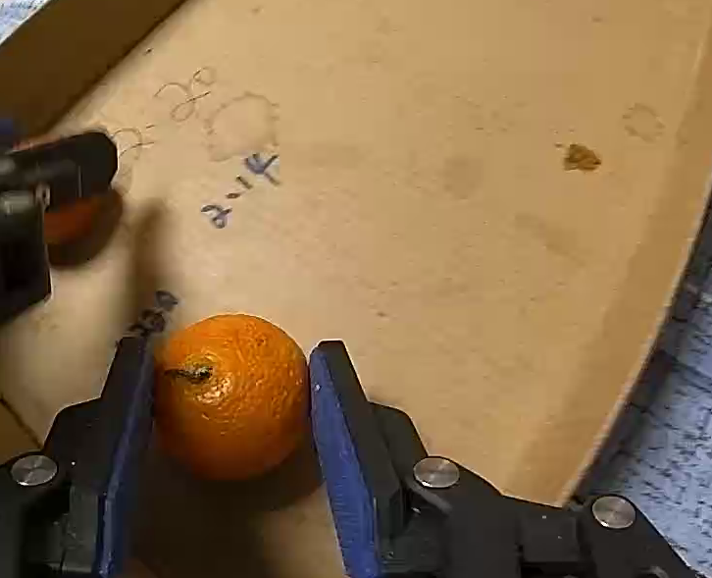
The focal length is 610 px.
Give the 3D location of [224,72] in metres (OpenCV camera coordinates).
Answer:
(-0.044, -0.074, 0.193)

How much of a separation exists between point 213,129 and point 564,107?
0.364ft

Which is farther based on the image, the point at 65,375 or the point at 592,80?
the point at 592,80

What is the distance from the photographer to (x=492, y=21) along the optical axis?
19.1 centimetres

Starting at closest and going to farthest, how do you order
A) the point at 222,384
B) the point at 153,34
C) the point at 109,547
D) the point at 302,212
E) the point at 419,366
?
the point at 109,547, the point at 222,384, the point at 419,366, the point at 302,212, the point at 153,34

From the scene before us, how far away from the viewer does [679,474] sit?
128mm

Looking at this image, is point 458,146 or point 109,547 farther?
point 458,146

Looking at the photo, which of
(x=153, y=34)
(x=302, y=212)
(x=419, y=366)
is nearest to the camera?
(x=419, y=366)

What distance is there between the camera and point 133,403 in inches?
3.70

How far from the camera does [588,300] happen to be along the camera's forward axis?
0.146 meters

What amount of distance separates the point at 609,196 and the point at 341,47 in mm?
101

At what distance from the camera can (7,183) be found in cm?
10.0

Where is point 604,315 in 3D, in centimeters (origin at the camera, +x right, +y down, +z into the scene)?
(6.3, 0.8, 14.4)

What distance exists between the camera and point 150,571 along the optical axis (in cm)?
12.5

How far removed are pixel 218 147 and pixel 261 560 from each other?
11.9 centimetres

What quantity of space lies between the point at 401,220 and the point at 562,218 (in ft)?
0.146

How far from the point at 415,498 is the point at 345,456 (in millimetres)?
16

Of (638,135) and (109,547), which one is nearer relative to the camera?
(109,547)

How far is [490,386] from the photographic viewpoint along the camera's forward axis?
140mm

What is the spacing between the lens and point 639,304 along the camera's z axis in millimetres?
126

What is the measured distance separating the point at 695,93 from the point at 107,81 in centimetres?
20.9

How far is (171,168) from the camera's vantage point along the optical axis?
17.6 centimetres

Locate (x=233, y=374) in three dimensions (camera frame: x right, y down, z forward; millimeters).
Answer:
(-23, 17, 114)
